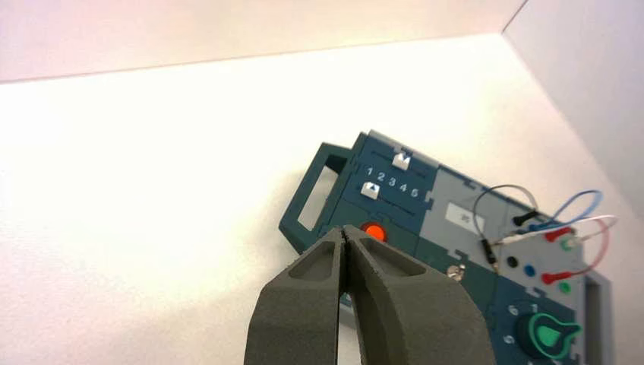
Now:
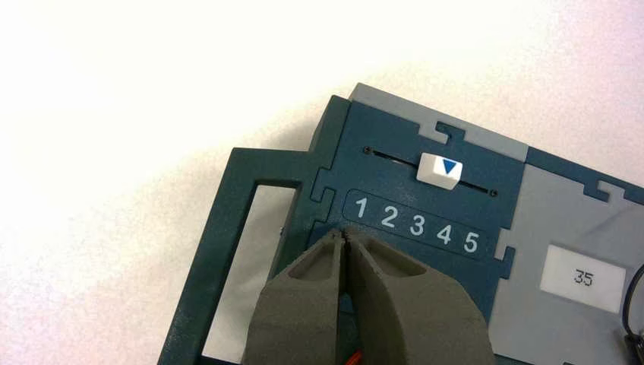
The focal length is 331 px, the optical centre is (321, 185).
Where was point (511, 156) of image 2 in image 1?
[431, 165]
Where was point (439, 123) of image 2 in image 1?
[402, 148]
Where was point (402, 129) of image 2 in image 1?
[387, 147]
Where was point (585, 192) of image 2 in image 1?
[464, 184]
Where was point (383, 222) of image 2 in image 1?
[378, 178]
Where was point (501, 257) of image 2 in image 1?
[427, 201]
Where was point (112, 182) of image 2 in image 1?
[244, 168]
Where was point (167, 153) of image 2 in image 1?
[272, 160]
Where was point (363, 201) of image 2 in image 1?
[370, 169]
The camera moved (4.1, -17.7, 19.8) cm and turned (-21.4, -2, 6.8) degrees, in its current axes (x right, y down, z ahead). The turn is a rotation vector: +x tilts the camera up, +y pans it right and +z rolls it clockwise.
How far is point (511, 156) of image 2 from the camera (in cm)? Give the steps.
In image 1: (431, 165)
Lens distortion: small
Corrected for the turn = (431, 165) rotated by (21.4, 2, -6.8) degrees = (445, 15)
Parallax in y = 15 - 156 = -141 px
Pixels from centre = 15 - 185 = -170 px
Depth = (focal length × move down - pixels from centre × move ahead) / parallax = (331 × (-17.7) - (-170) × 19.8) / (-141) = (-5858.7 - (-3366)) / (-141) = -2492.7 / (-141) = 17.7 cm
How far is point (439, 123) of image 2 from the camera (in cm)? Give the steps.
In image 1: (402, 148)
Lens distortion: small
Corrected for the turn = (402, 148) rotated by (21.4, 2, -6.8) degrees = (412, -2)
Parallax in y = -2 - 123 = -125 px
Pixels from centre = -2 - 185 = -187 px
Depth = (focal length × move down - pixels from centre × move ahead) / parallax = (331 × (-17.7) - (-187) × 19.8) / (-125) = (-5858.7 - (-3702.6)) / (-125) = -2156.1 / (-125) = 17.2 cm
